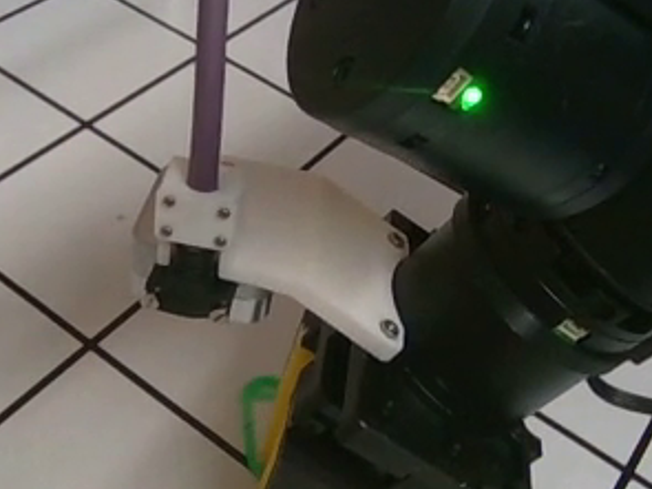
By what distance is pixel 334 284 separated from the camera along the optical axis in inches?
9.01

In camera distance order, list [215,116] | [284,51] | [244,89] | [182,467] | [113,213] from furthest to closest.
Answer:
[284,51]
[244,89]
[113,213]
[182,467]
[215,116]

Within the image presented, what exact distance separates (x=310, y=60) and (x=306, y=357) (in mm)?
123

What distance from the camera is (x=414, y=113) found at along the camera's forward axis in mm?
160

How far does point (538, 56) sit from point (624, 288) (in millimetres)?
72

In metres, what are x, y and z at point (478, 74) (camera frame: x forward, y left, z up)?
(0.157, -0.026, 0.029)

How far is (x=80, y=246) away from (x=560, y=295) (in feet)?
0.782

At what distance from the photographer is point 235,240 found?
0.221 metres

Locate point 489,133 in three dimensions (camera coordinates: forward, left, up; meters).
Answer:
(0.166, -0.030, 0.020)

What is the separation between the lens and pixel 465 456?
232 mm

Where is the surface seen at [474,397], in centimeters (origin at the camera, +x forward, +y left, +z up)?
(23.7, -3.9, -4.1)

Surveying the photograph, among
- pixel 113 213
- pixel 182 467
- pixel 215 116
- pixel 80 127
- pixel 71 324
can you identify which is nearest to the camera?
pixel 215 116

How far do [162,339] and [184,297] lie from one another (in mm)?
134

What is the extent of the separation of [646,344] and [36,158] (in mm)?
299

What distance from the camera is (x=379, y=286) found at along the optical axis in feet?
0.786

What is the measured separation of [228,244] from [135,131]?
24.6 cm

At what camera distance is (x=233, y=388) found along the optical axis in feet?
1.143

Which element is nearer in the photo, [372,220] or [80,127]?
[372,220]

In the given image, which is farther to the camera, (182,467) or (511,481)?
(182,467)

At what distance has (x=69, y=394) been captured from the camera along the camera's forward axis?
1.084ft

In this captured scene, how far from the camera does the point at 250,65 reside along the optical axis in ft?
1.656

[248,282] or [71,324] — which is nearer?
[248,282]

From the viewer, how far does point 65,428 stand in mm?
320
